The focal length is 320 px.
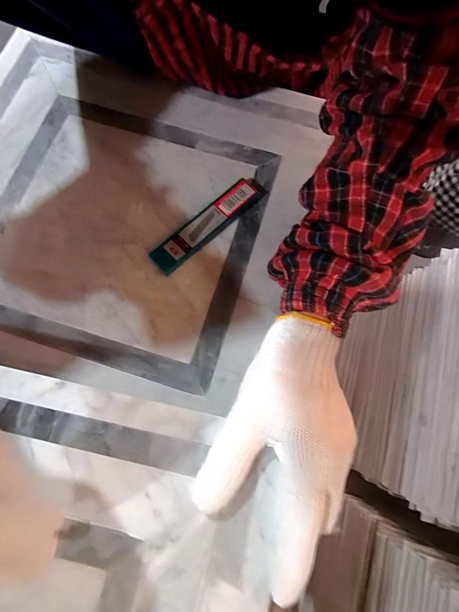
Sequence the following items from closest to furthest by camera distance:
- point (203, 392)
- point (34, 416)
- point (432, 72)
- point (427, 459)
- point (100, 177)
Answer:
point (432, 72), point (34, 416), point (203, 392), point (100, 177), point (427, 459)

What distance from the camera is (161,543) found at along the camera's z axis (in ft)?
0.65

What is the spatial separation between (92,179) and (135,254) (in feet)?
0.28

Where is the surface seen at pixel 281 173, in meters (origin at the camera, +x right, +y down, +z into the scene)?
(0.050, -0.128, 0.310)

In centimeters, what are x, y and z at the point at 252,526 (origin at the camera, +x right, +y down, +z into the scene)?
(1.5, 14.0, 20.3)

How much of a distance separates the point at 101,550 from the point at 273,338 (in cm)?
17.0

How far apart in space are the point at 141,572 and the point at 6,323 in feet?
0.70

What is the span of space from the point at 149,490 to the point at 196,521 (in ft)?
0.12

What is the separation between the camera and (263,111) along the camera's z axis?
327mm

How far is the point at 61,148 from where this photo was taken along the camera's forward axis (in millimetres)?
313

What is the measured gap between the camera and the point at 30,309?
10.67 inches

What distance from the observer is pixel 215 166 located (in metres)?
0.31

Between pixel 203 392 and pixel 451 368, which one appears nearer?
pixel 203 392

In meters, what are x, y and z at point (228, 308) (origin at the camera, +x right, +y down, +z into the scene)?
(-0.001, 0.002, 0.274)

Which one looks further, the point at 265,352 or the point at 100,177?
the point at 100,177

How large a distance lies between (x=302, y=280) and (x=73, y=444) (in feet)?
0.62

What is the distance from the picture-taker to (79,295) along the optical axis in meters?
0.28

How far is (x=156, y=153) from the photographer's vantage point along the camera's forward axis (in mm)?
314

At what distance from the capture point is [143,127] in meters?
0.32

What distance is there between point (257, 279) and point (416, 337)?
0.42 m

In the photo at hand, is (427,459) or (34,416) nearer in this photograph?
(34,416)

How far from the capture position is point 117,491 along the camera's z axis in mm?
206

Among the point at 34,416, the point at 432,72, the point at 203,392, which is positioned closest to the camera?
the point at 432,72
